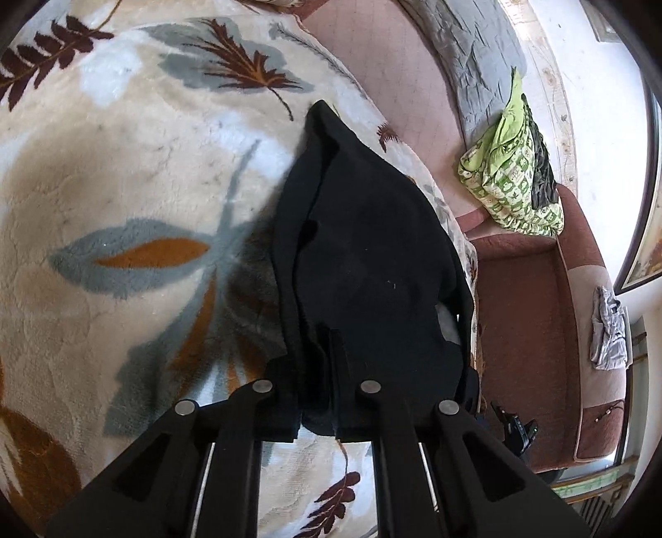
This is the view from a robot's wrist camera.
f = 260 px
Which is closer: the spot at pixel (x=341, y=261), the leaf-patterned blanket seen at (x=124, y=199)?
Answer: The nearer to the camera, of the spot at pixel (x=341, y=261) and the leaf-patterned blanket seen at (x=124, y=199), is the leaf-patterned blanket seen at (x=124, y=199).
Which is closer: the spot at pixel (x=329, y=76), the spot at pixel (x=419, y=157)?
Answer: The nearer to the camera, of the spot at pixel (x=329, y=76) and the spot at pixel (x=419, y=157), is the spot at pixel (x=329, y=76).
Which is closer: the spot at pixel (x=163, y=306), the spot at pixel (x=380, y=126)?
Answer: The nearer to the camera, of the spot at pixel (x=163, y=306) and the spot at pixel (x=380, y=126), is the spot at pixel (x=163, y=306).
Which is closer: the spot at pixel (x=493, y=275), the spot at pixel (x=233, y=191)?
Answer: The nearer to the camera, of the spot at pixel (x=493, y=275) and the spot at pixel (x=233, y=191), is the spot at pixel (x=233, y=191).
